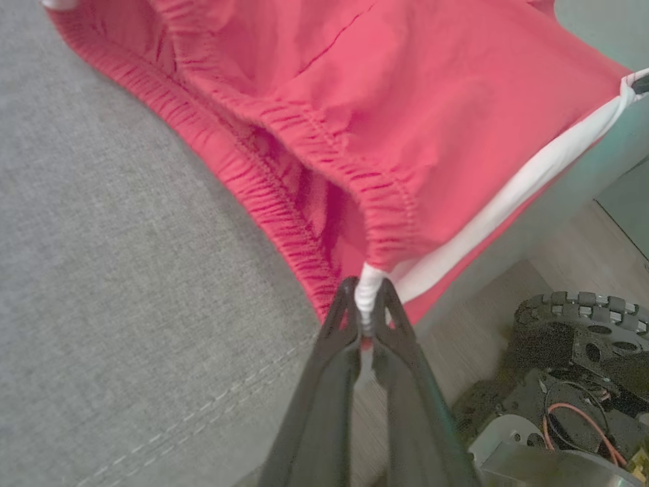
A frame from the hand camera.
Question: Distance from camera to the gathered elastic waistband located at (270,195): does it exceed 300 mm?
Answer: no

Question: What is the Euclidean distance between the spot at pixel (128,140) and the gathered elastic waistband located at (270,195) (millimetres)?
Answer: about 66 mm

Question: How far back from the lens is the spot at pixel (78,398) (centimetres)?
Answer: about 12.1 cm

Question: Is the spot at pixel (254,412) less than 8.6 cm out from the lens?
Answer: no

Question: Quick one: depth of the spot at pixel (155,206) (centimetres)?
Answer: about 14.2 cm

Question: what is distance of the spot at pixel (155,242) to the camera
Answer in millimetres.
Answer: about 139 mm

